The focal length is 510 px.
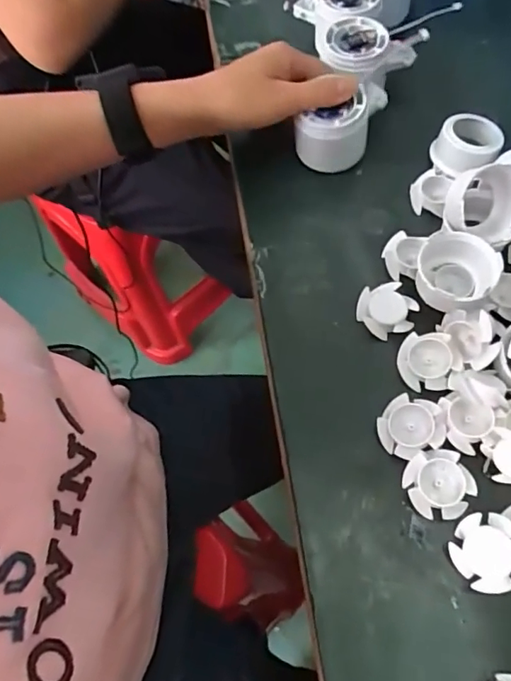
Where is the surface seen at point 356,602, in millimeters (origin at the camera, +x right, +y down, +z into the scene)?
(59, 151, 293)

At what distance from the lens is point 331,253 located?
16.05 inches

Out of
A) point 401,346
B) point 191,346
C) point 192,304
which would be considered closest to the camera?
point 401,346

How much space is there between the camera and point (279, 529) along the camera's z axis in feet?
2.991

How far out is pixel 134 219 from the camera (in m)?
0.747

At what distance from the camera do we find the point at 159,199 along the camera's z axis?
27.52 inches

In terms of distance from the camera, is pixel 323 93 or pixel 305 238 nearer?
pixel 323 93

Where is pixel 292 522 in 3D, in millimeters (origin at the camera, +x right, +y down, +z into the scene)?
(64, 306, 863)

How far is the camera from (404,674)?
0.909ft

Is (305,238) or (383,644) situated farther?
(305,238)

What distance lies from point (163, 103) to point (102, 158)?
6.4cm

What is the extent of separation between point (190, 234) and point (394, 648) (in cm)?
58.3

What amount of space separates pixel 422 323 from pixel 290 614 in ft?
2.411

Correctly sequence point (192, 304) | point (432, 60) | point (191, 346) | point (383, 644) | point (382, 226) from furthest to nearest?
point (191, 346) > point (192, 304) > point (432, 60) > point (382, 226) > point (383, 644)

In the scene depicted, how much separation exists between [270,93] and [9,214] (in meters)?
0.793

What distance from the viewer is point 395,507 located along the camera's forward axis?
311 millimetres

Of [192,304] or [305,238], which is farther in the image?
[192,304]

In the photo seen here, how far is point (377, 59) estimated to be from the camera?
1.367ft

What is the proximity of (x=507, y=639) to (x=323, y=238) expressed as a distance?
0.296m

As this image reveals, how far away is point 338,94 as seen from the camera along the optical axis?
14.95 inches

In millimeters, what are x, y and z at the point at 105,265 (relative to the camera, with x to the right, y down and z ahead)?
(-258, -131, 908)

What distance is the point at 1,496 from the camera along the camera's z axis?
8.49 inches

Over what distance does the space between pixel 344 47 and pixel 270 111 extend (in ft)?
0.334
